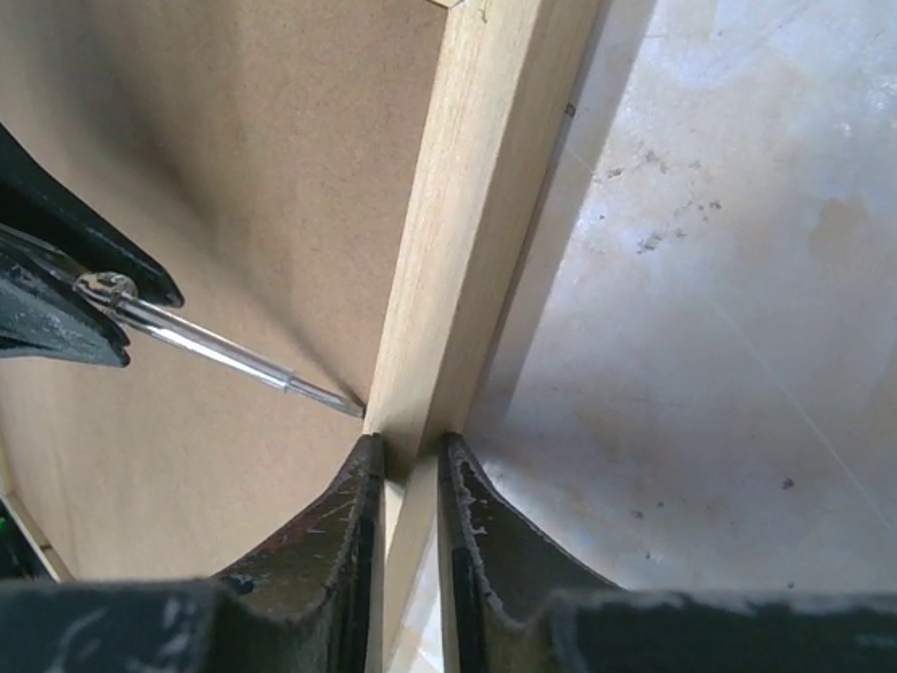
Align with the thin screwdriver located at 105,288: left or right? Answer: Looks like left.
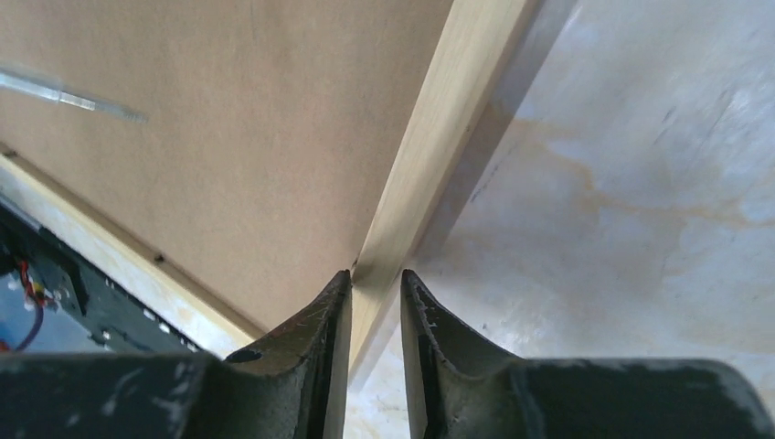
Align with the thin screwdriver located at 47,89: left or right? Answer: Looks like left.
